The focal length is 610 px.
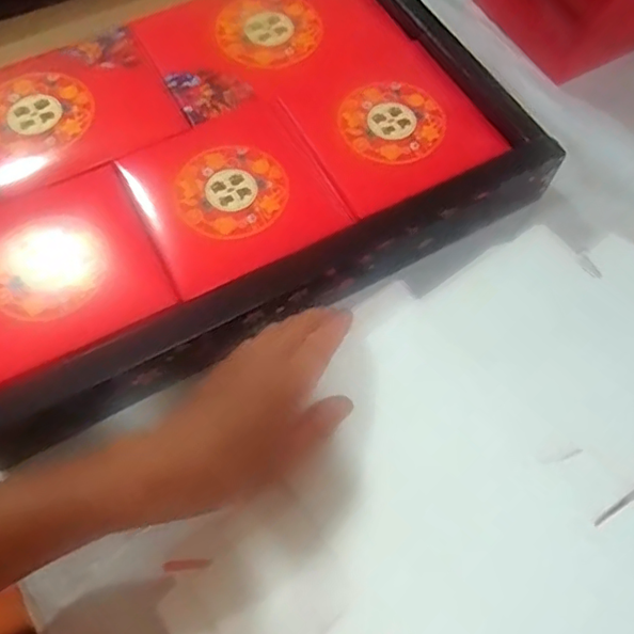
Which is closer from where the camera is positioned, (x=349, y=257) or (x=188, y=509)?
(x=188, y=509)

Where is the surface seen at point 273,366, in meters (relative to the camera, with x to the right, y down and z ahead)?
(-0.023, 0.026, 0.325)

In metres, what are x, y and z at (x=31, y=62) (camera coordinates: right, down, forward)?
(-0.226, -0.201, 0.483)

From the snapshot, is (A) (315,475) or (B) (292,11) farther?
(B) (292,11)

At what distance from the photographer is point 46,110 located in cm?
46.0

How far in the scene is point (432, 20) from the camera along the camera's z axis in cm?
53.9

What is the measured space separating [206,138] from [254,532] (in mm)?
285

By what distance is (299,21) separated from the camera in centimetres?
50.4

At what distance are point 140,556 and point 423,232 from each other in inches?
10.79

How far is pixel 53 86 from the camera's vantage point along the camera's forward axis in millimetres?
474

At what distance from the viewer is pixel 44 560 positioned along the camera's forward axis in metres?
0.29

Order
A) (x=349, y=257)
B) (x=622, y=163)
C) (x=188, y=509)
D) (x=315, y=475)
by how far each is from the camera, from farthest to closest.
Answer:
(x=622, y=163) → (x=349, y=257) → (x=315, y=475) → (x=188, y=509)

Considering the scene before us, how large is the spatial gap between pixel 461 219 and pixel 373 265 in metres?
0.07

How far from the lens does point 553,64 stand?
521 millimetres

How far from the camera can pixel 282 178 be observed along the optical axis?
0.44 m

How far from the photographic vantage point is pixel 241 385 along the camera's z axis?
320 millimetres

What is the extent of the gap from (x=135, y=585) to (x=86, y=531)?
8.7 cm

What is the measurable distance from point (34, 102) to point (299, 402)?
1.062ft

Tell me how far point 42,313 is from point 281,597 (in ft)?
0.92

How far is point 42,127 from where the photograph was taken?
458mm

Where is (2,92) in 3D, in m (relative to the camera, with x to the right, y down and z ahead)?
(-0.240, -0.172, 0.466)

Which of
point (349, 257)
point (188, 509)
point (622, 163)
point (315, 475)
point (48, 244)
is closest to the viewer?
point (188, 509)

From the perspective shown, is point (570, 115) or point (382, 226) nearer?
point (382, 226)
